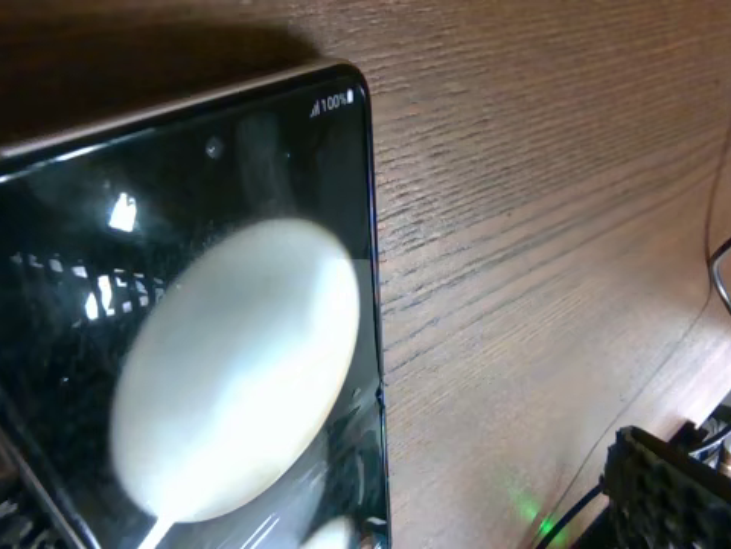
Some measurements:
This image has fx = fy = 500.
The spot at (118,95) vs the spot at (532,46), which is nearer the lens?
the spot at (118,95)
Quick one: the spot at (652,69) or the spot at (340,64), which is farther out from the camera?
the spot at (652,69)
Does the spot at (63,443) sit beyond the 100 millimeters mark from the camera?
no
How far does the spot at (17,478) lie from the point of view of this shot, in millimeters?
69 millimeters
